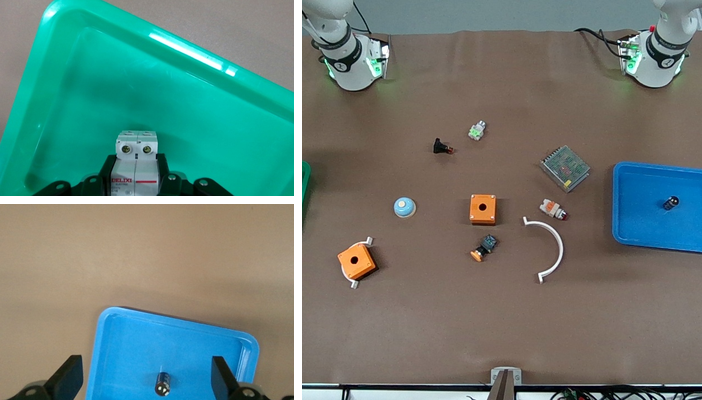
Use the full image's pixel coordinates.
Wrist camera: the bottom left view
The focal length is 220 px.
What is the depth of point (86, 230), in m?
0.476
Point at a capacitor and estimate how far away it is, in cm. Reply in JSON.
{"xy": [162, 384], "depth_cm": 43.6}
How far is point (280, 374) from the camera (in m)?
0.464
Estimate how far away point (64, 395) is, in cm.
12.4
